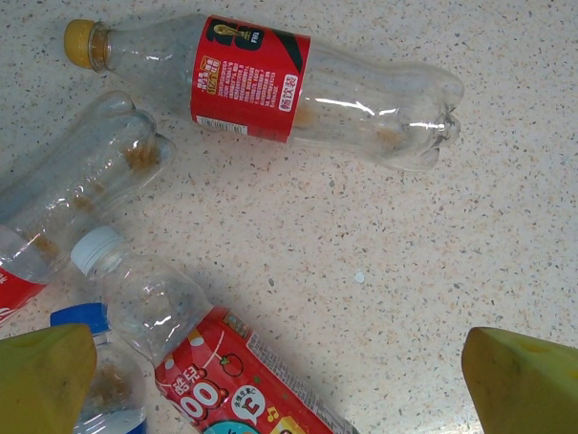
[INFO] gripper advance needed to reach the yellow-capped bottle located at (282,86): 15.8 cm
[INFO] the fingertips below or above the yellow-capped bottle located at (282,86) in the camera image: Below
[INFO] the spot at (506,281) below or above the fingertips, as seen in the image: Above
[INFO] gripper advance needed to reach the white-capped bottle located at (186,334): 7.9 cm
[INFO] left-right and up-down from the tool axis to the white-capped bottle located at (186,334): Left 4.9 cm and down 7.7 cm
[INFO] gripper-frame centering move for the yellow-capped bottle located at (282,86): Right 0.2 cm and up 3.8 cm
